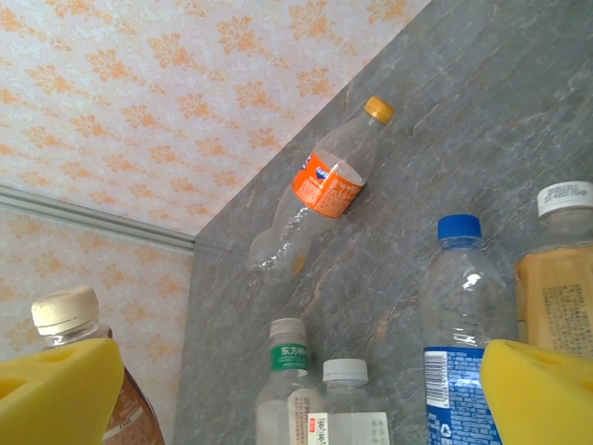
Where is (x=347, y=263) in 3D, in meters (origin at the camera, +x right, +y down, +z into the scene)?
(0.054, 0.050, 0.410)

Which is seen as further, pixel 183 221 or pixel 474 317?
pixel 183 221

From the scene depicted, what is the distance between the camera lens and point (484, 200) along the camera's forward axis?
0.295m

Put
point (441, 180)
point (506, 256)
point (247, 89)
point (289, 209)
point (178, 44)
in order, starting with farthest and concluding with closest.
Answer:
point (247, 89) > point (178, 44) > point (289, 209) > point (441, 180) > point (506, 256)

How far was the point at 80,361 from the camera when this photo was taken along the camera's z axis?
0.253 feet

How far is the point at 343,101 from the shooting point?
511 millimetres

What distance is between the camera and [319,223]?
420 mm

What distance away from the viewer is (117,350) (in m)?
0.093

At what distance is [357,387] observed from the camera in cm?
32.1

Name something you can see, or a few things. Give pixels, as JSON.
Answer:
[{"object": "orange-labelled clear bottle", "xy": [319, 190]}]

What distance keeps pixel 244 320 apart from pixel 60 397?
51.4cm

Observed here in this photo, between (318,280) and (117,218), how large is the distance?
598 millimetres

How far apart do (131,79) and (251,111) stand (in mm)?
177

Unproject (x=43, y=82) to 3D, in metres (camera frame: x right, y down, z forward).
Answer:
(-0.370, -0.196, 0.516)

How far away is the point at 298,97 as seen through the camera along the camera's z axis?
54.5 cm

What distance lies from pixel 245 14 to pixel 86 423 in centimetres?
46.1

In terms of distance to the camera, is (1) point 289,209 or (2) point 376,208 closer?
(2) point 376,208

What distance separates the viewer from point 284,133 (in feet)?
2.009
